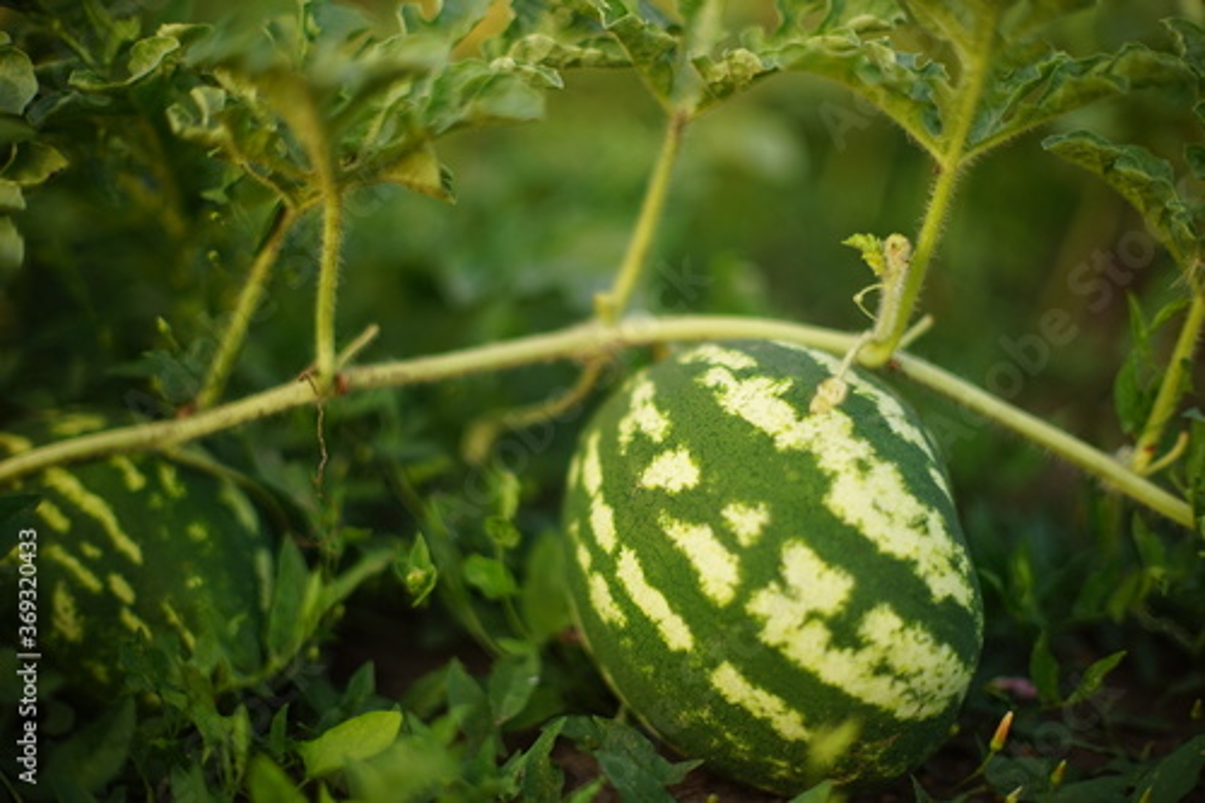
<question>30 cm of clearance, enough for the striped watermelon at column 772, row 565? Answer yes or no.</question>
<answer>yes</answer>
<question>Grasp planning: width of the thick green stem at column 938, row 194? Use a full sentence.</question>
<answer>A gripper closing on the thick green stem at column 938, row 194 needs an opening of about 0.7 cm.</answer>
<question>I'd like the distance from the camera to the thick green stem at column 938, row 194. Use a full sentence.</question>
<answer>By my estimate, the thick green stem at column 938, row 194 is 52.5 cm from the camera.</answer>
